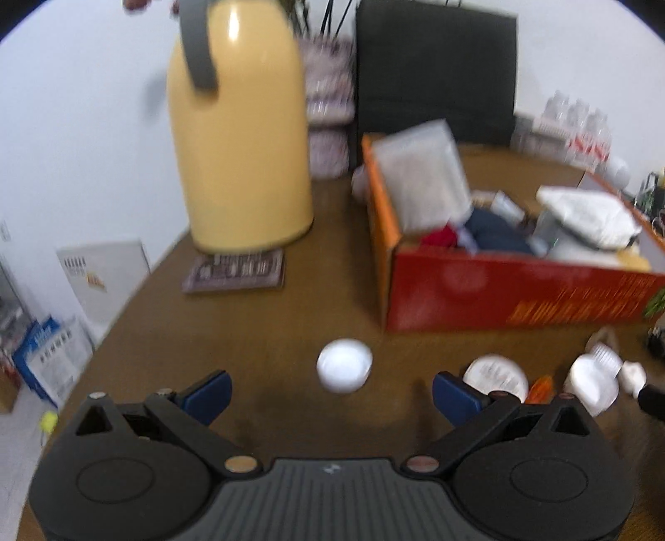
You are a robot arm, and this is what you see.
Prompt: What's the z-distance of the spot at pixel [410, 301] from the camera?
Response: 18 cm

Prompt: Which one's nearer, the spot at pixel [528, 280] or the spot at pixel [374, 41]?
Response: the spot at pixel [528, 280]

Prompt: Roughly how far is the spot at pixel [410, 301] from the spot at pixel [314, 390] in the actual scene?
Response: 8 cm

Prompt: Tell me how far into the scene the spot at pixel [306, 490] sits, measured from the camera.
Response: 5 cm

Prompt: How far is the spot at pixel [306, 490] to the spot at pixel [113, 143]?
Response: 81 cm

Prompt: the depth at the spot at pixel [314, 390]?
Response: 17 cm

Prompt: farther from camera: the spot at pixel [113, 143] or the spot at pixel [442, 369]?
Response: the spot at pixel [113, 143]

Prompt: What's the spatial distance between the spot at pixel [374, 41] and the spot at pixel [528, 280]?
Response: 41 cm

